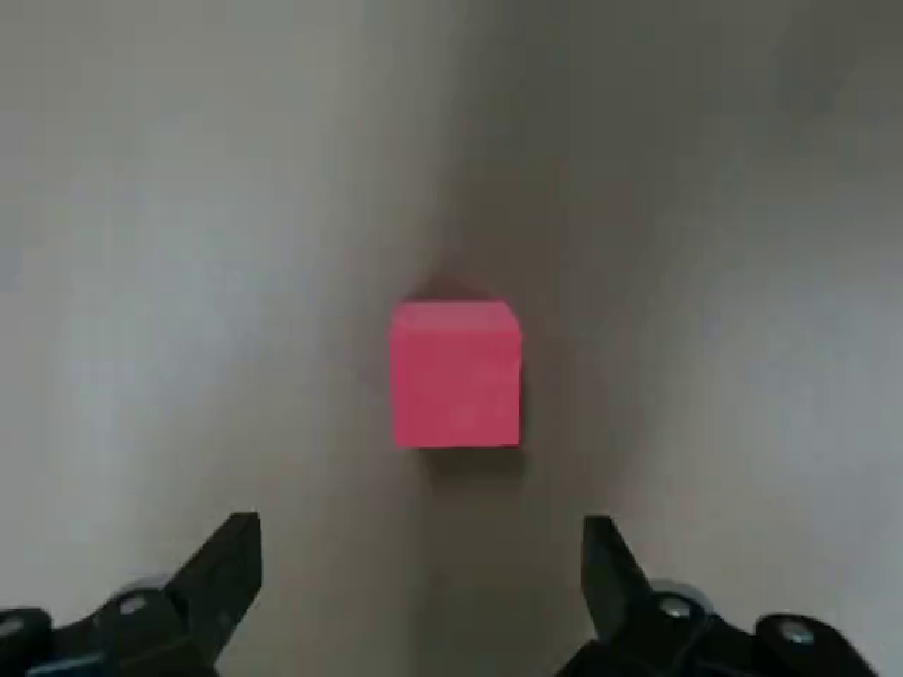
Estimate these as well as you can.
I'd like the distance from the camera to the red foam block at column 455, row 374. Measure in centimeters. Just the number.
25.2
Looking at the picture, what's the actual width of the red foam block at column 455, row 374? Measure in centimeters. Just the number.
6.1
